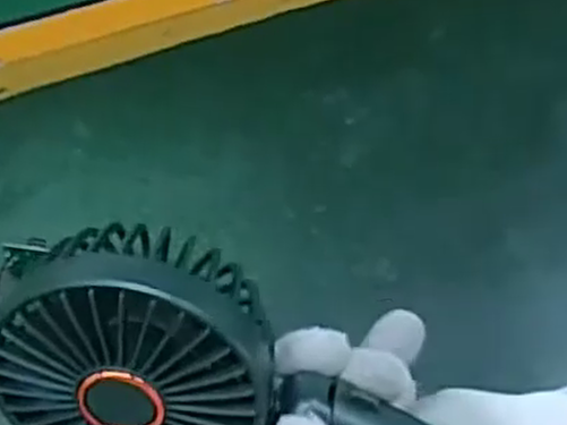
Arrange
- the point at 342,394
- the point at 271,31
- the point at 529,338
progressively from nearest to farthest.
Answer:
1. the point at 342,394
2. the point at 529,338
3. the point at 271,31

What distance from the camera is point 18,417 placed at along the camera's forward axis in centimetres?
28.3

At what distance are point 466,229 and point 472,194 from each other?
2.0cm

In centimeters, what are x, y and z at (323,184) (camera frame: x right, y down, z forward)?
(2.0, -1.4, 42.5)

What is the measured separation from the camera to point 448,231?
0.412 meters

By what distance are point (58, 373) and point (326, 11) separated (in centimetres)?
27.5

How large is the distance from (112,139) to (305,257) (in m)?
0.115

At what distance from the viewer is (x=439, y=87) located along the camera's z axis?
45.2 centimetres

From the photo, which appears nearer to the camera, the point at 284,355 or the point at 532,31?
the point at 284,355

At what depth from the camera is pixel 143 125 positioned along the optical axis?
43.9cm

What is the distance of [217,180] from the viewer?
422mm

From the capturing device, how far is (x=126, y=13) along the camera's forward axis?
1.561 feet

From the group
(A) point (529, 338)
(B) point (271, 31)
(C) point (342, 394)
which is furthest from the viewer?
(B) point (271, 31)

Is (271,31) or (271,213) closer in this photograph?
(271,213)

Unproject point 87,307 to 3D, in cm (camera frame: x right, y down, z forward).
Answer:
(-6.3, 3.1, 28.1)

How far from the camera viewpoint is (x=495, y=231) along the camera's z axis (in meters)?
0.411

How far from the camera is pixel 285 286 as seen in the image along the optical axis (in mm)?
398

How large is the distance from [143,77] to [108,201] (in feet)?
0.246

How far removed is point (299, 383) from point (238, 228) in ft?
0.449

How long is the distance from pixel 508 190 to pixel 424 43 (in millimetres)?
97

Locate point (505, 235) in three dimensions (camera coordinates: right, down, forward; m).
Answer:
(0.106, 0.011, 0.411)

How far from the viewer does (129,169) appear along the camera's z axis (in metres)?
0.426

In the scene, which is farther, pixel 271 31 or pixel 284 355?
pixel 271 31
